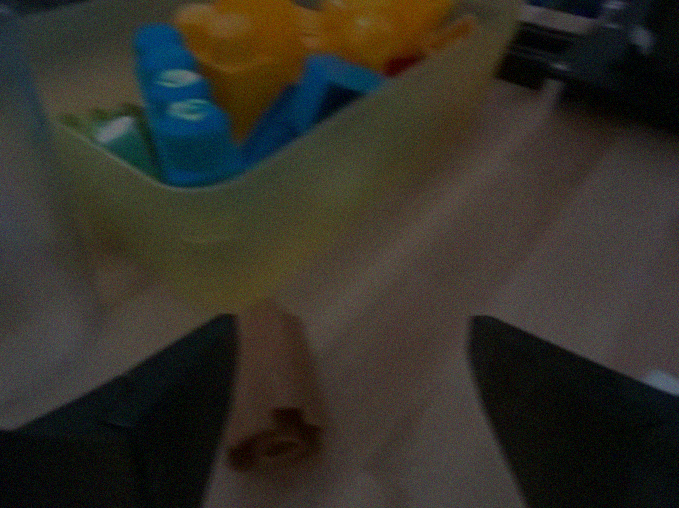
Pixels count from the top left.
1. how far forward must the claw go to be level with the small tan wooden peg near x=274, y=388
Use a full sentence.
Counting only the direction the gripper points, the small tan wooden peg near x=274, y=388 is ahead of the jaw tips by 1.0 cm.
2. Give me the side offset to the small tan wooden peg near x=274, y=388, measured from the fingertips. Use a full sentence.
Laterally, the small tan wooden peg near x=274, y=388 lies away from the gripper tips by 2.2 cm to the left.
